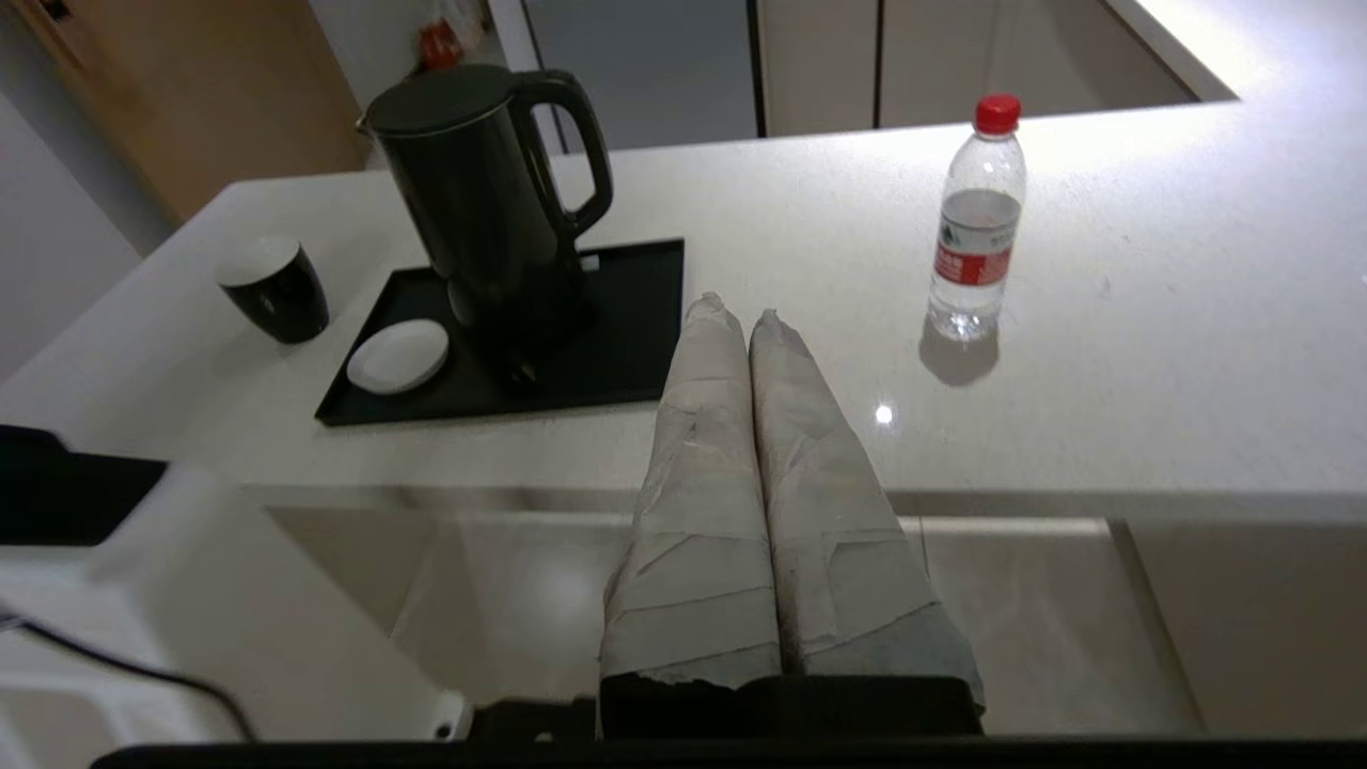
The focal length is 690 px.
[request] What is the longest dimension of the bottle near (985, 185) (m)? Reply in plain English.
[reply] Tip to tip, the bottle near (985, 185) measures about 0.217 meters.
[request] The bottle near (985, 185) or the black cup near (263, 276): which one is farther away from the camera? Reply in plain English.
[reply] Comparing the bottle near (985, 185) with the black cup near (263, 276), the object at greater depth is the black cup.
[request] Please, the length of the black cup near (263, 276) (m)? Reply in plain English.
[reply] The real-world length of the black cup near (263, 276) comes to approximately 0.117 meters.
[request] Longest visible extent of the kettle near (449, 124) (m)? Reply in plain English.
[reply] Tip to tip, the kettle near (449, 124) measures about 0.265 meters.
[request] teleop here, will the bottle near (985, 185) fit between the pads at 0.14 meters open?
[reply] Yes.
